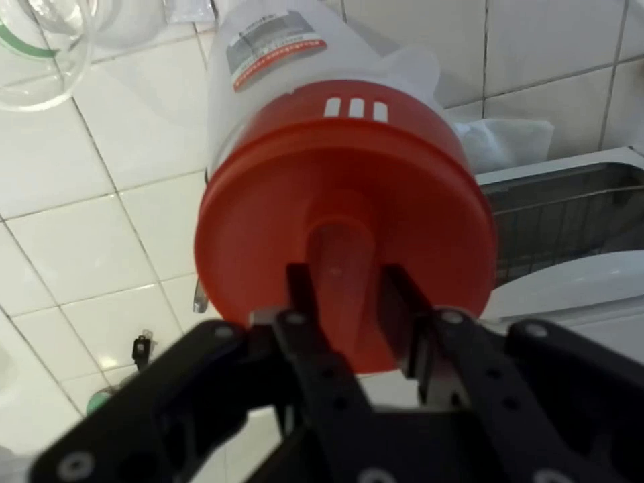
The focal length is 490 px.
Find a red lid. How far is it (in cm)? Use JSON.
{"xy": [342, 193], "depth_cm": 16.2}
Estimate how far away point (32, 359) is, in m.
0.56
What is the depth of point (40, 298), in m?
0.52
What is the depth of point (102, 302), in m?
0.53
